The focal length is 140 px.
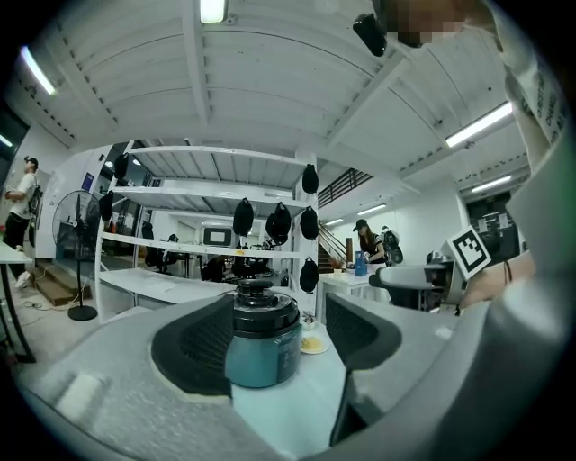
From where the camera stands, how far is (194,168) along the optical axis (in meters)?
1.285

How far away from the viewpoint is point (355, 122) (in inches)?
57.65

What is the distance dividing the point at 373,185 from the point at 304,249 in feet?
11.382

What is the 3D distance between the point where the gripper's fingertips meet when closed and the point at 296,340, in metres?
0.285

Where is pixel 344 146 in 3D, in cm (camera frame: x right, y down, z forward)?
(108.5, -149.2, 213.2)

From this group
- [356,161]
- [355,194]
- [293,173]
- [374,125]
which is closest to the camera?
[293,173]

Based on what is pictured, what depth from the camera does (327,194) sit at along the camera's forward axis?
18.338 ft

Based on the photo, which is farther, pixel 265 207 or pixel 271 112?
pixel 271 112

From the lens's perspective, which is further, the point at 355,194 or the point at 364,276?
the point at 355,194

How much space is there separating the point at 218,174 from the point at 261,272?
173.3 centimetres

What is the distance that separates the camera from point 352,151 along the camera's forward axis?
2.183 meters

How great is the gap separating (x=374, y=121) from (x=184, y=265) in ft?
15.339

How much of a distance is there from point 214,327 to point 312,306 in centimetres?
113.8

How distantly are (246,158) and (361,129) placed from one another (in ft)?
6.264

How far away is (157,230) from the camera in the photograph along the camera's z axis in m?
4.122

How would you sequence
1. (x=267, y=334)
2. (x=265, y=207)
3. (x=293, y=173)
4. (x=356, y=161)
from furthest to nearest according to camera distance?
(x=356, y=161)
(x=293, y=173)
(x=265, y=207)
(x=267, y=334)

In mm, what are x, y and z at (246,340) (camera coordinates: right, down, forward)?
(-81, 240, 236)

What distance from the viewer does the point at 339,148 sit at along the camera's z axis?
2112 millimetres

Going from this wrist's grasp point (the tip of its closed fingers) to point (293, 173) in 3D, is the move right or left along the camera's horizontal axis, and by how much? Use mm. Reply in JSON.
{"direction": "right", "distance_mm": 94}

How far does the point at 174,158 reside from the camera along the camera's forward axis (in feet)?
3.411

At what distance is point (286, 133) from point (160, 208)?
2.065 meters

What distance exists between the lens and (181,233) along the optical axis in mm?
5710

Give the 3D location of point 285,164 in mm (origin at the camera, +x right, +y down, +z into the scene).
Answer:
(14, -617, 1234)

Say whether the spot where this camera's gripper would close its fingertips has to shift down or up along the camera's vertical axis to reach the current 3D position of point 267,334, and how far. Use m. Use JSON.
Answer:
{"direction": "down", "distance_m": 0.173}

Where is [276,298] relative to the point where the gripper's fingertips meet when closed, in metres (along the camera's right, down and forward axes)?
(-0.031, 0.157, 0.271)

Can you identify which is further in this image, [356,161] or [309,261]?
[356,161]

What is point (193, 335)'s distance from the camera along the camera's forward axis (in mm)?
46
